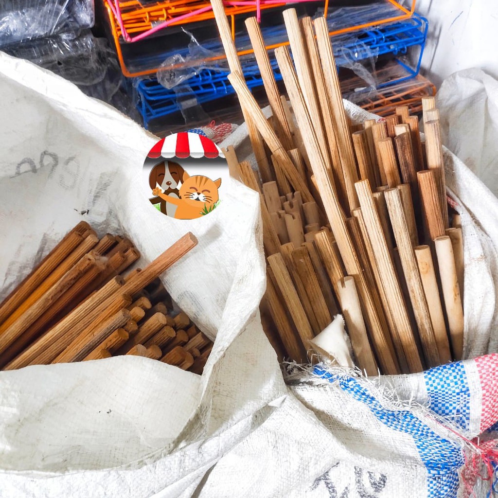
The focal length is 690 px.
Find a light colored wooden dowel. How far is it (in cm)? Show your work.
Pixel: (334, 206)
Edges: (280, 47), (392, 371)
Apparent span = sqrt((392 - 280)**2 + (371 - 47)**2) = 343 px
Real span ~ 45.0 cm
Depth = focal length * real span / apparent span = 690 * 45.0 / 343 = 90.5 cm
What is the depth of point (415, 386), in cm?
84.1
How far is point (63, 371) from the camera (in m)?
0.76
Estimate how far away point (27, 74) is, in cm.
93.1
